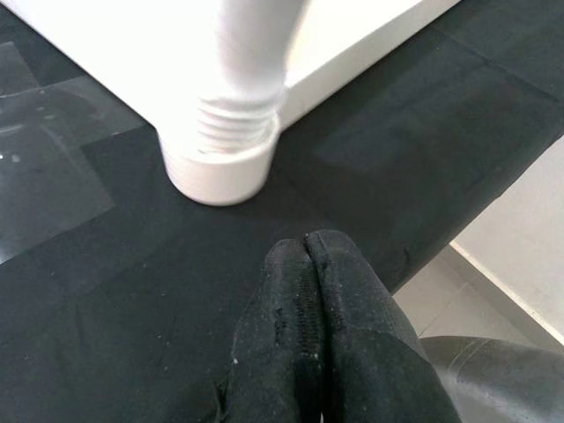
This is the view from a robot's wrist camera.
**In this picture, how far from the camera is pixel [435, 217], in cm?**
about 18.4 centimeters

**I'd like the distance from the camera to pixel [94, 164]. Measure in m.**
about 0.163 meters

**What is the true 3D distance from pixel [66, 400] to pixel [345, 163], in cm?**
about 15.3 centimeters

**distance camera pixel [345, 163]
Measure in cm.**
about 19.0 centimeters

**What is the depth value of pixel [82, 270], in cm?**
about 13.7 centimeters

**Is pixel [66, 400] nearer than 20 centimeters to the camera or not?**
yes

